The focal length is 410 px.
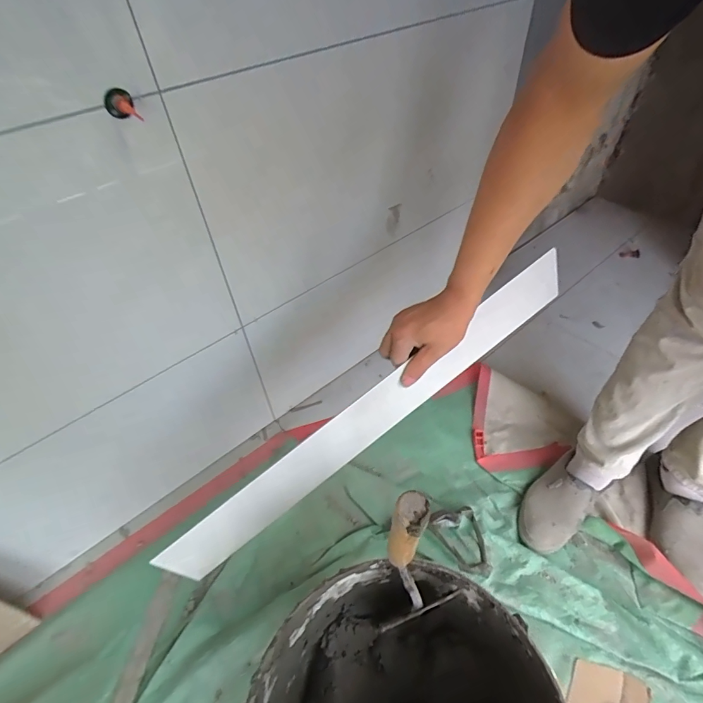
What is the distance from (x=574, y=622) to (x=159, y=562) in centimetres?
69.4

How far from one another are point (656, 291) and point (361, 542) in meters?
1.225

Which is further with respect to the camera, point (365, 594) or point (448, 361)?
point (448, 361)

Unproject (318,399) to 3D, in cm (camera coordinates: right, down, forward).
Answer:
(-8.8, 12.6, 108.1)

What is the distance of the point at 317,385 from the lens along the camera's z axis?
1084 mm

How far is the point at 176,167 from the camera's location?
23.03 inches

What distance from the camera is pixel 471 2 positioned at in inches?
33.00

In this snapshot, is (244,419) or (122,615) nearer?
(122,615)

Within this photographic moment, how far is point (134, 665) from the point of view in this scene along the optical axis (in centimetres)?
70.4

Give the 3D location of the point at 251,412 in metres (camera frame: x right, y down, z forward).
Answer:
(-0.235, 0.143, 0.959)

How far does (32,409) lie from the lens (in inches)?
25.33

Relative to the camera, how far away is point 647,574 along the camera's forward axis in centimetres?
75.1

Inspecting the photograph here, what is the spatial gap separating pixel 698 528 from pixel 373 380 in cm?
72.8

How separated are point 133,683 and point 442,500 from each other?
634 mm

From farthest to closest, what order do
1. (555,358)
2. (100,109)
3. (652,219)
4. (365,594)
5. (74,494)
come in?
(652,219) > (555,358) > (74,494) > (365,594) > (100,109)

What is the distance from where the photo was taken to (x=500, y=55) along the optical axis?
90.6cm

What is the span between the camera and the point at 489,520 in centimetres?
81.9

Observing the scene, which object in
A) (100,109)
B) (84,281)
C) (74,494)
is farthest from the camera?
(74,494)

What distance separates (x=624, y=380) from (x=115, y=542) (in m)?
1.048

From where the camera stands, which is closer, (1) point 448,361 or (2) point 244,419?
(1) point 448,361

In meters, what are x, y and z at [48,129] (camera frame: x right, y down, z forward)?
(-0.327, -0.240, 0.442)

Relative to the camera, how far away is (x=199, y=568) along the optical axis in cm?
59.5

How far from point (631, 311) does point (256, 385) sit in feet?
3.736
